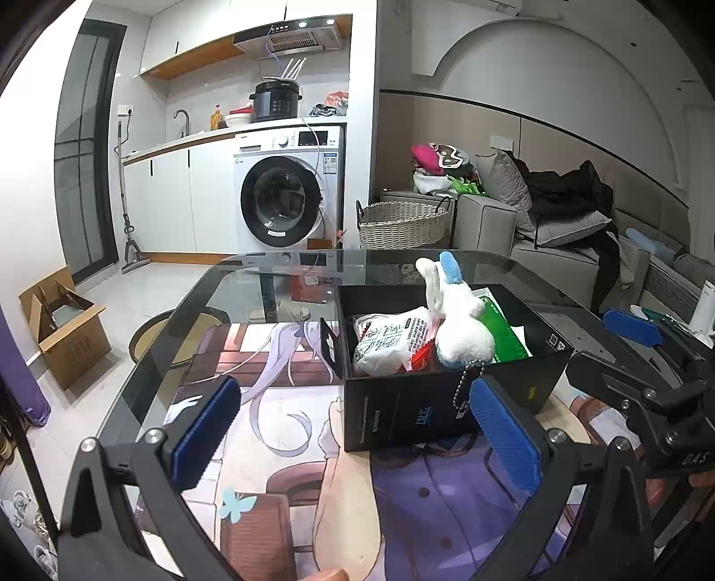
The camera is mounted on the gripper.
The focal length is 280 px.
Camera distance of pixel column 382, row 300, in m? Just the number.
0.249
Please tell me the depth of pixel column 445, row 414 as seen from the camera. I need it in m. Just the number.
0.164
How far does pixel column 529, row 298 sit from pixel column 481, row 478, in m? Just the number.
0.375
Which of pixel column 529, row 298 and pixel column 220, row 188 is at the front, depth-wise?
pixel column 529, row 298
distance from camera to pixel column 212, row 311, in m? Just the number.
0.338
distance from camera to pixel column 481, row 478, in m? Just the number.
0.145
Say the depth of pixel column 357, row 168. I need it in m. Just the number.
1.278
